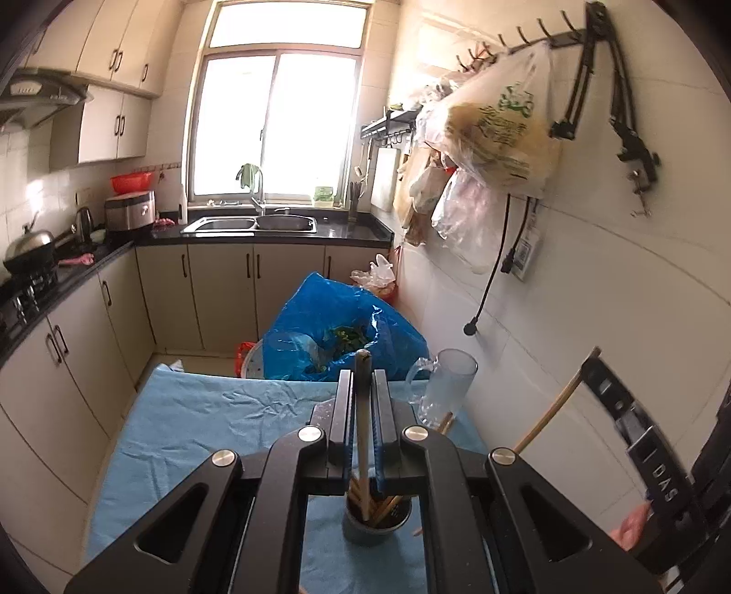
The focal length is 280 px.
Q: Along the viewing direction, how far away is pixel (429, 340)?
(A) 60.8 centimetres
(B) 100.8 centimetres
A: (B)
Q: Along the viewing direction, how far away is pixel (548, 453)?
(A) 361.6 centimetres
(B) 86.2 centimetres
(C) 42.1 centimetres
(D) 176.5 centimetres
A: (C)
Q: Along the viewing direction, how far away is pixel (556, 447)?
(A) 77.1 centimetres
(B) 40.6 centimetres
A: (B)
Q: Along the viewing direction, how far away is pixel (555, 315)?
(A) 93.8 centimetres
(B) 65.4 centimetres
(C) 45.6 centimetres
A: (C)
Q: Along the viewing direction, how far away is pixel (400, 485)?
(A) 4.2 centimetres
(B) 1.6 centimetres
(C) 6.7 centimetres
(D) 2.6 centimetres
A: (C)
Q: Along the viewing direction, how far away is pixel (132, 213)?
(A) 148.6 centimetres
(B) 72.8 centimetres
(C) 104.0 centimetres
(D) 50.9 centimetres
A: (C)
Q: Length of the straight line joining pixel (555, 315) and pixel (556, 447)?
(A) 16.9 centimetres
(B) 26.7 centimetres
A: (B)
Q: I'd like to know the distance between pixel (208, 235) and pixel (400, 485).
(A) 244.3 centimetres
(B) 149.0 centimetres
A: (B)
